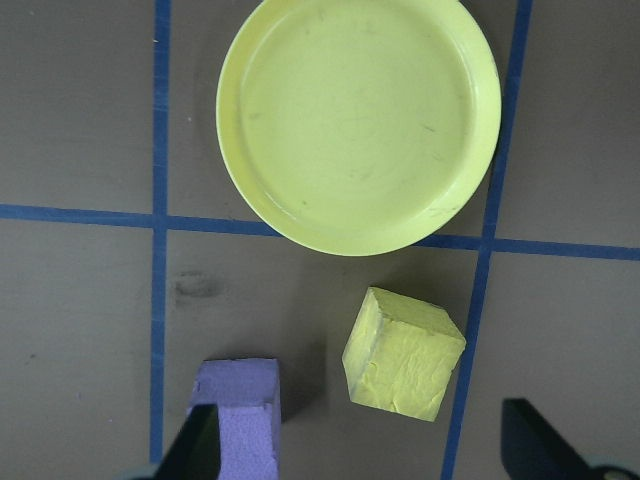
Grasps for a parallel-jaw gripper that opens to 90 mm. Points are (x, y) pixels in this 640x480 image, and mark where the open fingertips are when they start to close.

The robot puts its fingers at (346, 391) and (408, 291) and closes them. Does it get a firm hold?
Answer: Yes

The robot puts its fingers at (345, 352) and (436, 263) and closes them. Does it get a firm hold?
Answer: No

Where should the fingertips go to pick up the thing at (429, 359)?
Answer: [[342, 380], [446, 304]]

